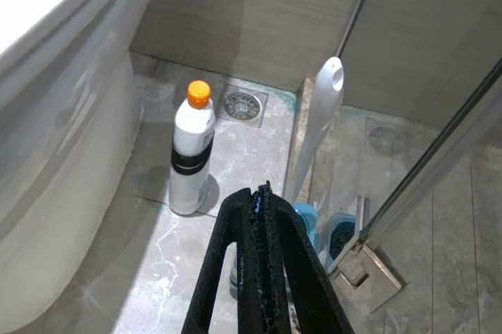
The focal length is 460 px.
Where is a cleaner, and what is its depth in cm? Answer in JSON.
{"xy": [194, 119], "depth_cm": 63.2}
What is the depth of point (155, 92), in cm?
93.0
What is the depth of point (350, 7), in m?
0.787
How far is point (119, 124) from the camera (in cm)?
78.2
